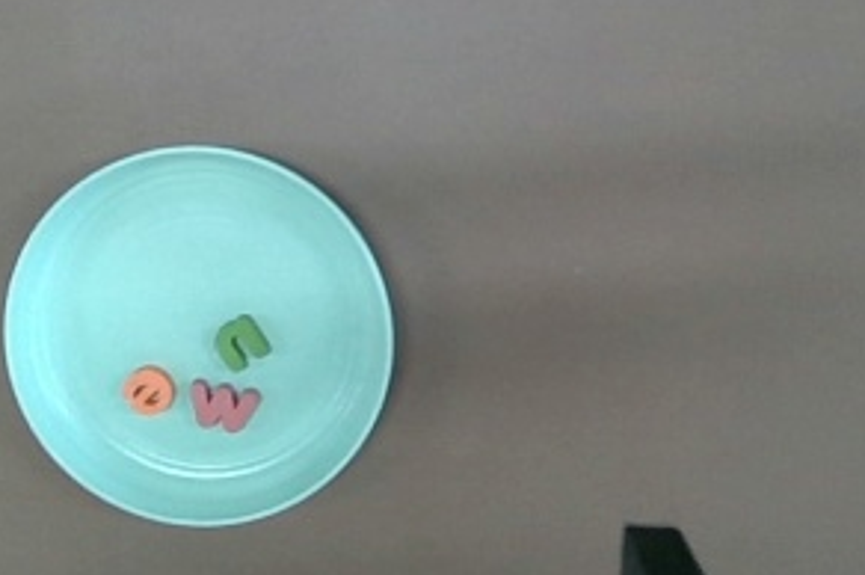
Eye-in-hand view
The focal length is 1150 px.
(1) Give your best guess for how wide the blue plate at (199, 324) is.
Solution: about 20 centimetres
(2) How far is the blue plate at (199, 324) from where the picture was taken?
Solution: about 60 centimetres
